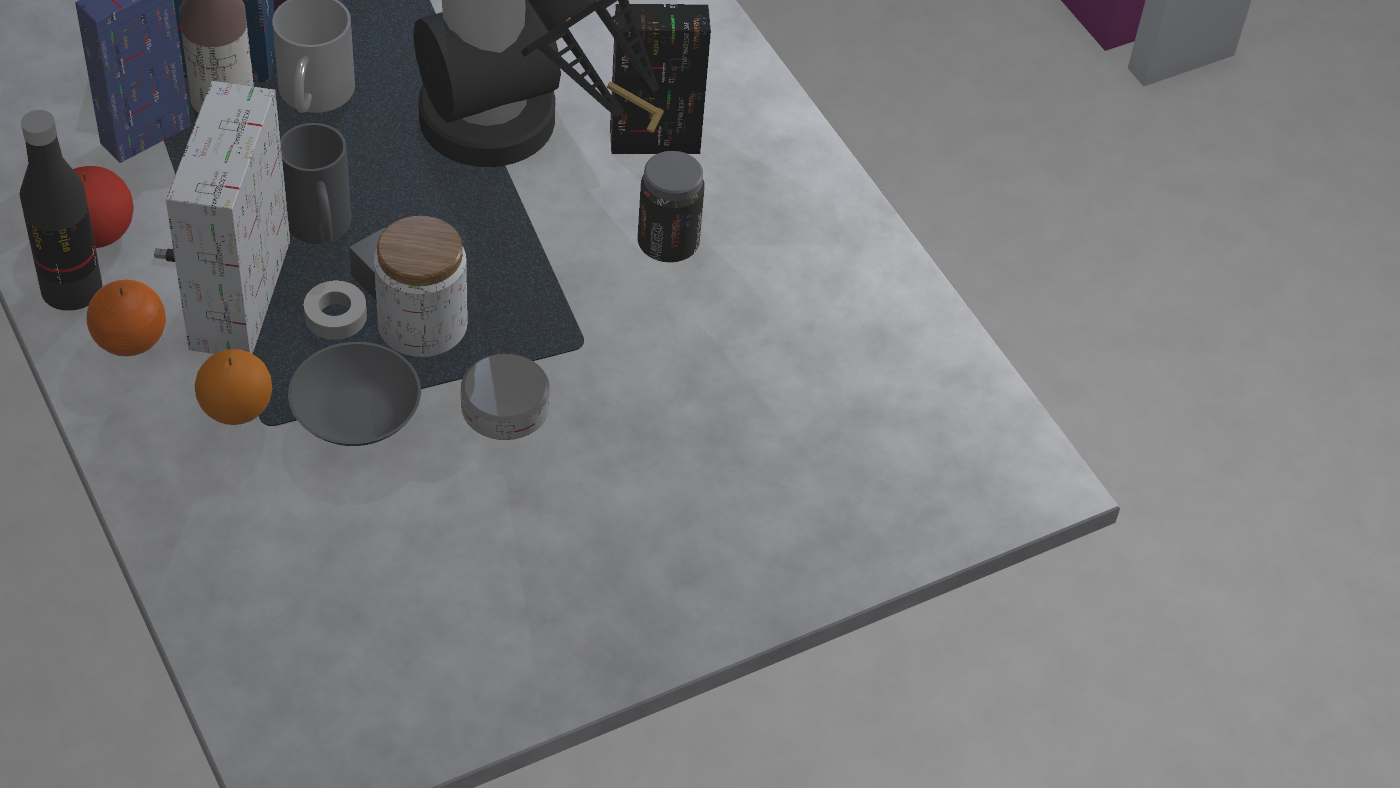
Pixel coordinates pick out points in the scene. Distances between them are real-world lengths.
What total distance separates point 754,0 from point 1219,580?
130.8 centimetres

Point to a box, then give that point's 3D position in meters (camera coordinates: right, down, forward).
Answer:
(675,75), at (-0.025, -0.326, 2.536)

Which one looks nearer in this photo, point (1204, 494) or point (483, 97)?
point (483, 97)

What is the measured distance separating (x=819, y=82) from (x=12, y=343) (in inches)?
52.60

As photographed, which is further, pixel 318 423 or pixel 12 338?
pixel 12 338

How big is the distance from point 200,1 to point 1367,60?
90.86 inches

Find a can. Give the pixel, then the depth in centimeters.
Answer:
[505,396], 236.0 centimeters

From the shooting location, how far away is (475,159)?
2581mm

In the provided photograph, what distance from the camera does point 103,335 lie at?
2.36 meters

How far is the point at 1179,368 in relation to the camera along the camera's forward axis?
3.68 m

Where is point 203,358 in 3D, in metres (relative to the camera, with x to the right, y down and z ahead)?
(-0.483, -0.035, 2.412)

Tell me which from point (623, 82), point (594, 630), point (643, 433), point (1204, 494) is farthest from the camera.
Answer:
point (1204, 494)

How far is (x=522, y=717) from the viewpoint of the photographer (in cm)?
217.8

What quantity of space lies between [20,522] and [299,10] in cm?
108.0

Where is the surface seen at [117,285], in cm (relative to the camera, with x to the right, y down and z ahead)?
(-55.8, -10.4, 237.6)

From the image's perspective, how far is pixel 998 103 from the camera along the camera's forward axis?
401.1cm

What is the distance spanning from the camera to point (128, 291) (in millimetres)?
2370

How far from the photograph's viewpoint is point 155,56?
2.50 metres

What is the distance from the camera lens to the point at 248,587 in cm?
224.7
